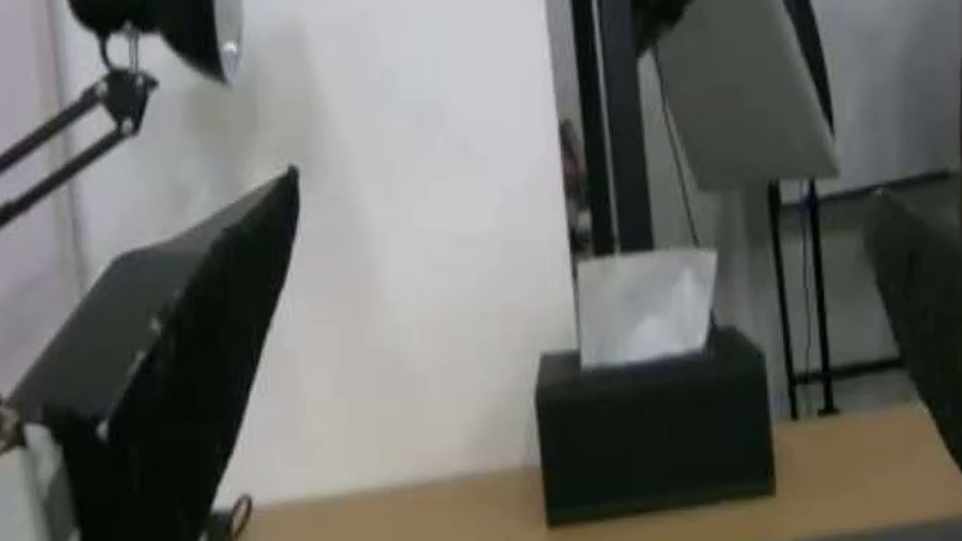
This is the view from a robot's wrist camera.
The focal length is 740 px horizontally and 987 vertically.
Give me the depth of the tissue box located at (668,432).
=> I'd say 638 mm.
